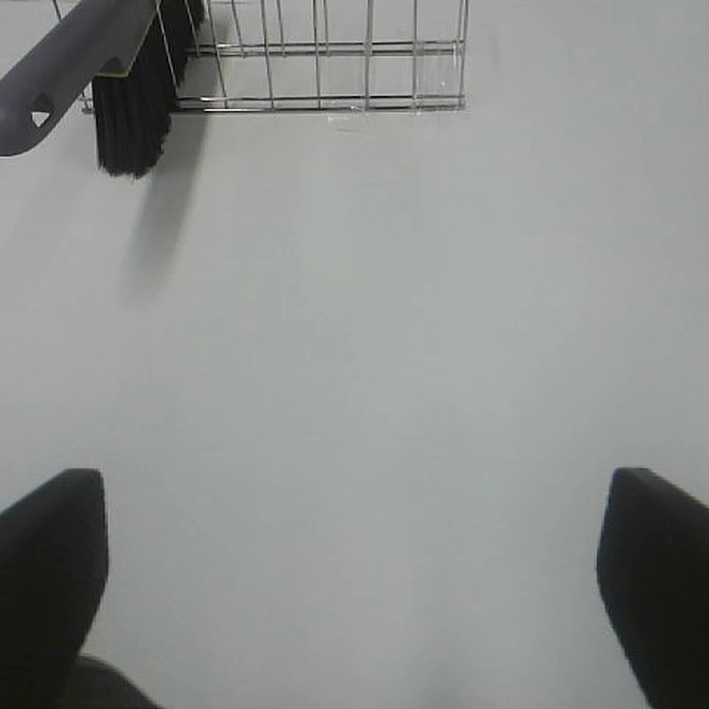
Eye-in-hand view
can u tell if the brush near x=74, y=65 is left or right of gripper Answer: left
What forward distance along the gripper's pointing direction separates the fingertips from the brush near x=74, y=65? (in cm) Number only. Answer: 33.6
